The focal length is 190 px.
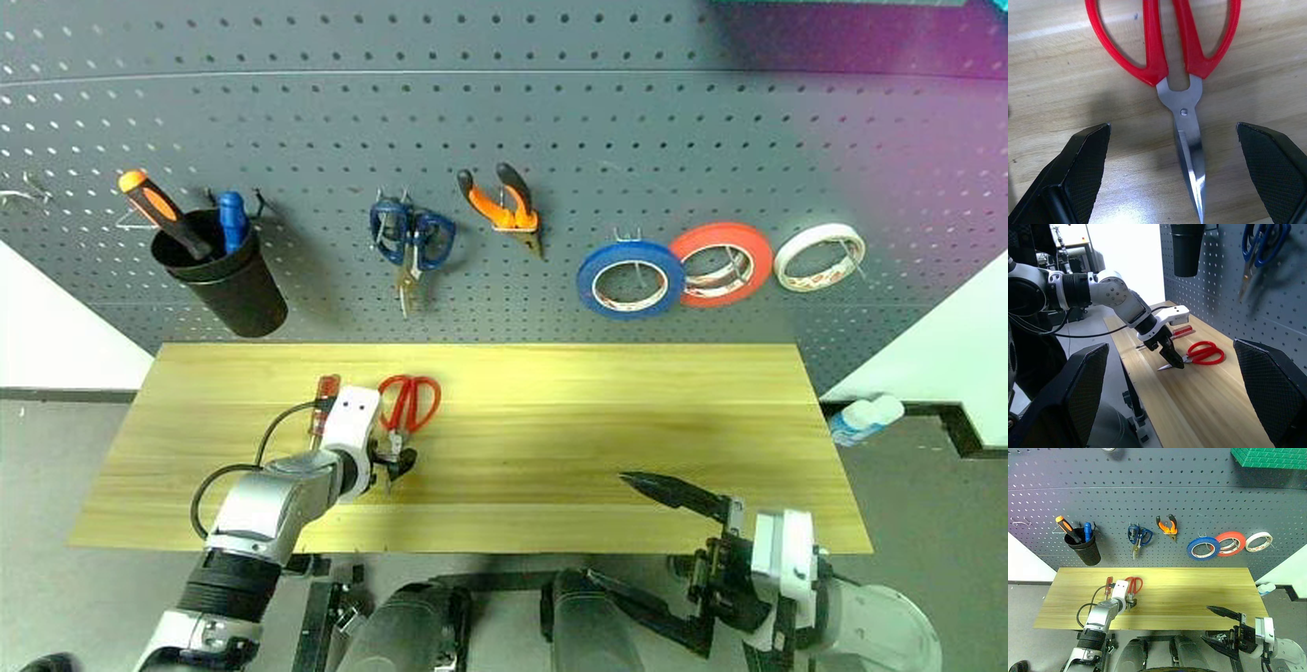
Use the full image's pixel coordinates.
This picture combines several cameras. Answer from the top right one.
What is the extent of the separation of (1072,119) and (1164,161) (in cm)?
6.3

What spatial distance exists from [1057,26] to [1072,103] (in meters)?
0.05

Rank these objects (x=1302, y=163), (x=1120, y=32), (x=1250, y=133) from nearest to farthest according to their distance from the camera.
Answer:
(x=1302, y=163) → (x=1250, y=133) → (x=1120, y=32)

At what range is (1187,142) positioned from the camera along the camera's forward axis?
110mm

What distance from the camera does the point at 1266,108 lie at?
0.398 ft

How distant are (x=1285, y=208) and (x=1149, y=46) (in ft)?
0.33

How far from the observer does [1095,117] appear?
0.12m

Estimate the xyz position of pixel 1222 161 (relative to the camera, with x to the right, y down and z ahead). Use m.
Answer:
(0.042, 0.030, 0.116)

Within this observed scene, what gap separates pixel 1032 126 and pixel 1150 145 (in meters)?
0.07

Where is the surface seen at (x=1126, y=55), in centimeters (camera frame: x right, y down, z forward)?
(-1.8, -3.6, 11.4)

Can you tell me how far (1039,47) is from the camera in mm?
113

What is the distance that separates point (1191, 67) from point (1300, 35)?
0.08 meters

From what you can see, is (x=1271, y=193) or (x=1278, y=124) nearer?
(x=1271, y=193)

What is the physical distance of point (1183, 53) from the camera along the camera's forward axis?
115mm

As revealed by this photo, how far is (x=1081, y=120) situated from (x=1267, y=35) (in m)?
0.14

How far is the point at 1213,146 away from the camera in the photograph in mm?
117

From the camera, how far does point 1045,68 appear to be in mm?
114

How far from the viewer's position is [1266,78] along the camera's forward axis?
12.3 centimetres

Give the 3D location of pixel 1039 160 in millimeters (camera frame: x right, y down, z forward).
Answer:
(-72, 29, 112)

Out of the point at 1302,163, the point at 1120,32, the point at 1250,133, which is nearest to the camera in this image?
the point at 1302,163

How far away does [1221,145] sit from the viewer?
0.384ft

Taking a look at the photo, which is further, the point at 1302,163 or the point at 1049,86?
the point at 1049,86

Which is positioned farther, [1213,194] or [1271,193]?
[1213,194]
